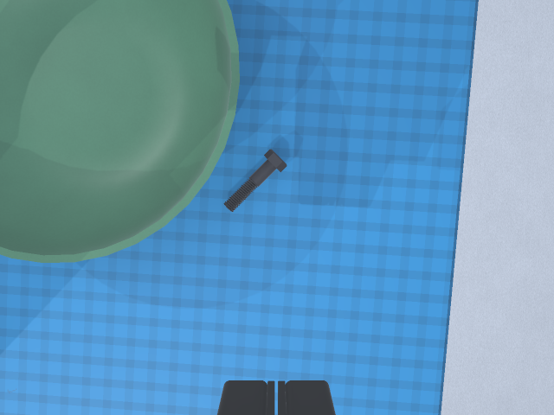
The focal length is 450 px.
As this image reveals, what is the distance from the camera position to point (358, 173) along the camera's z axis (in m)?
0.205

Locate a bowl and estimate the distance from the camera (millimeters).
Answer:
[108,119], 204 millimeters

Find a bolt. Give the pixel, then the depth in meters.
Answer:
(256, 179), 0.200 meters

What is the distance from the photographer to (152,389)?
21.6 centimetres

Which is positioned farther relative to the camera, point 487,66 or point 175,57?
point 487,66

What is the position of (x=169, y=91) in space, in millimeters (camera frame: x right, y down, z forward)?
(-48, -52, 202)

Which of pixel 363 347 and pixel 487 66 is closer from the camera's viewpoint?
pixel 363 347

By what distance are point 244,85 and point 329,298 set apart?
10.6 cm

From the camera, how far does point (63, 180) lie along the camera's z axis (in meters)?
0.205

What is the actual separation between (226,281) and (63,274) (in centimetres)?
7.7

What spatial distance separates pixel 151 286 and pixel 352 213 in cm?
10.0

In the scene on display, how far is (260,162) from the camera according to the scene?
0.207m

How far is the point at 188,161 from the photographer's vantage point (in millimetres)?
191

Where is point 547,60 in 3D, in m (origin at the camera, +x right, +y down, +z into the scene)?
(0.495, -0.270, 0.825)

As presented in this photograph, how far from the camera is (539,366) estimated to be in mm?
863

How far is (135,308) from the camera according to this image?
0.700 feet

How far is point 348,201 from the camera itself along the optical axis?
0.677 ft

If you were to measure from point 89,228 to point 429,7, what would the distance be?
0.578ft
